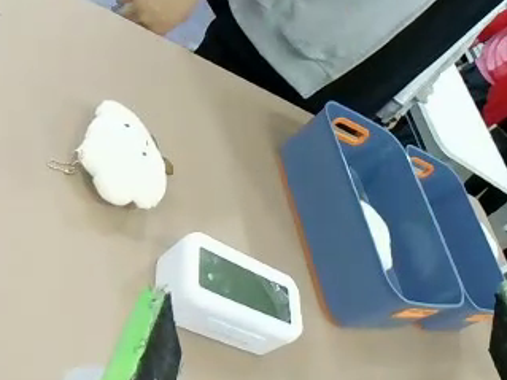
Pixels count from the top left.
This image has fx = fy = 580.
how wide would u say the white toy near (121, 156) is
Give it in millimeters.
My estimate is 90 millimeters.
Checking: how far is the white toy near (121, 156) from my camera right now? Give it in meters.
About 0.463 meters.
